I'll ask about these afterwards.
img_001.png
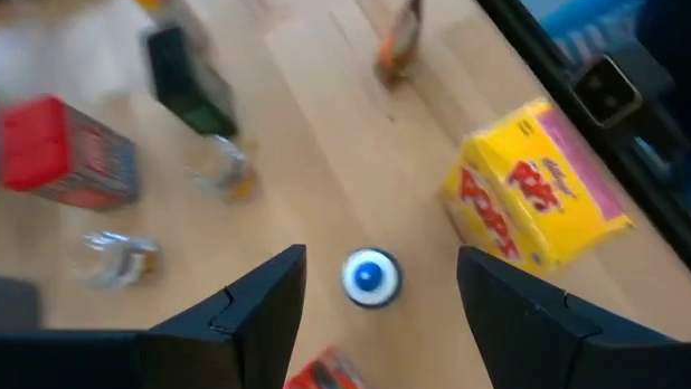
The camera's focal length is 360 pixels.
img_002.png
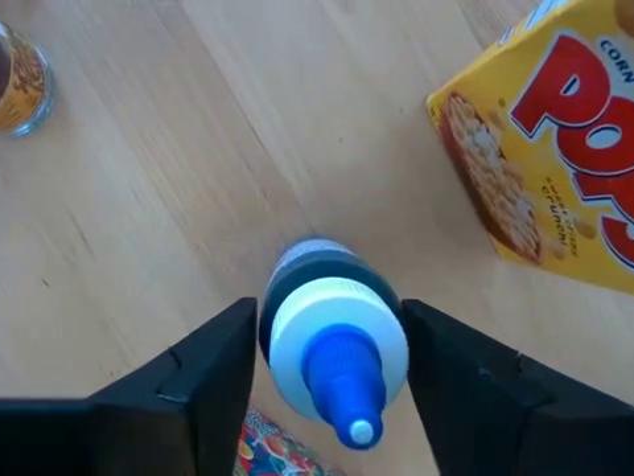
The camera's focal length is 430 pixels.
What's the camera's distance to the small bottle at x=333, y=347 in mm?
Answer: 74 mm.
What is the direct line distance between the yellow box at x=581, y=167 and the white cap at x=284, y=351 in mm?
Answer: 86 mm.
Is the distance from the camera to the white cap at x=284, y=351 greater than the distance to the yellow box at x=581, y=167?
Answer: No.
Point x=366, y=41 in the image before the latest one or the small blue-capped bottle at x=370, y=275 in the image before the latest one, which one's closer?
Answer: The small blue-capped bottle at x=370, y=275 in the image before the latest one.
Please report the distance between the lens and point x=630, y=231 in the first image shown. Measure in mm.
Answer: 264 mm.
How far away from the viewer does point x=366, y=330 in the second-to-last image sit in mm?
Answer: 268 mm.
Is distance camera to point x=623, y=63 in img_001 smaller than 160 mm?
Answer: No.
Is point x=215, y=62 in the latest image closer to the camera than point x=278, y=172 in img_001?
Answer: Yes.
